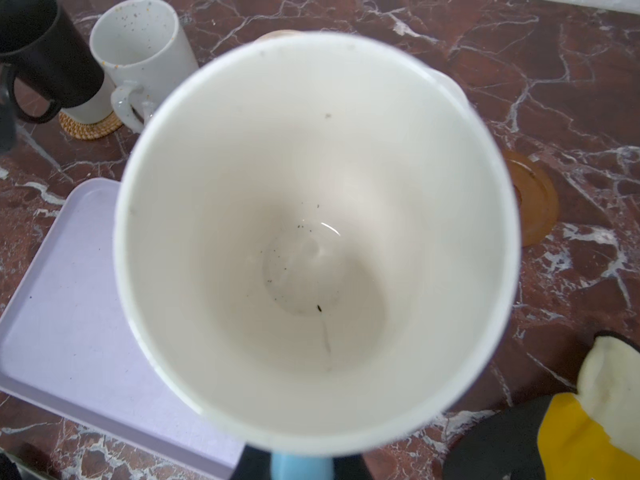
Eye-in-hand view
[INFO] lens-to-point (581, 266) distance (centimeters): 30.0
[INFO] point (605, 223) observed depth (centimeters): 31.5
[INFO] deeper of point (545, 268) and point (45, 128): point (45, 128)
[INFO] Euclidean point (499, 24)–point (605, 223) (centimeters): 28.5
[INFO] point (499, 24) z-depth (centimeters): 40.4
